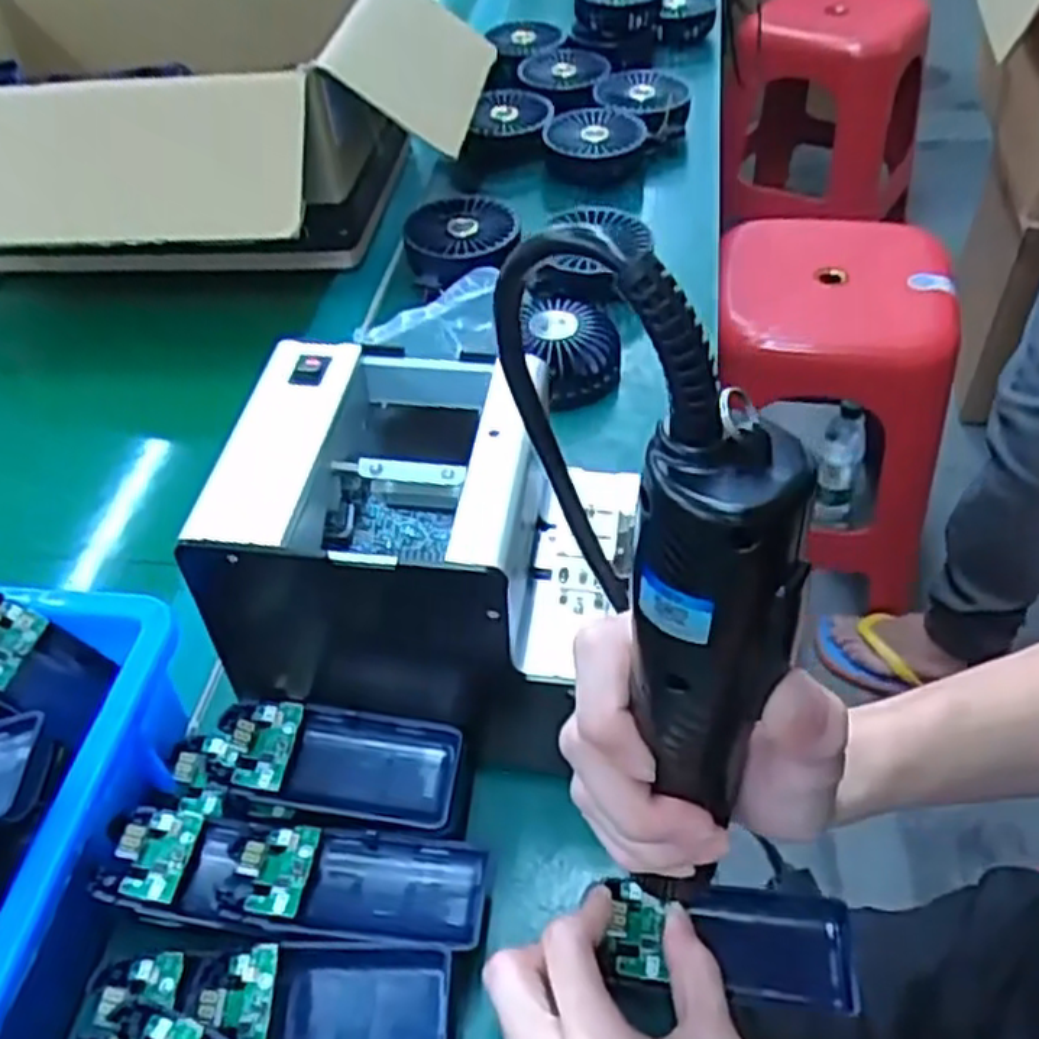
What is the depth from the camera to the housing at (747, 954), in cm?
36.5
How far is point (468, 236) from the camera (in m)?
0.681
